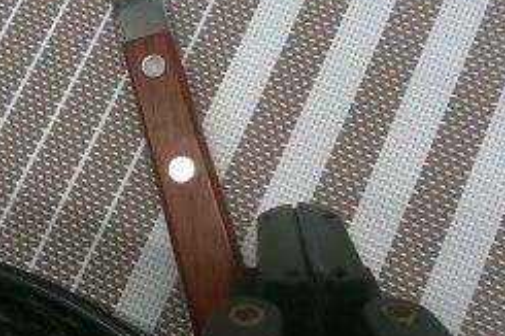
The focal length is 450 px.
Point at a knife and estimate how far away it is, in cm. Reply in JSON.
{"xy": [190, 192], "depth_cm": 10.4}
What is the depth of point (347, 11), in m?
0.119
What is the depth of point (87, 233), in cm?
11.4
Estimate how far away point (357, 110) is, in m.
0.115
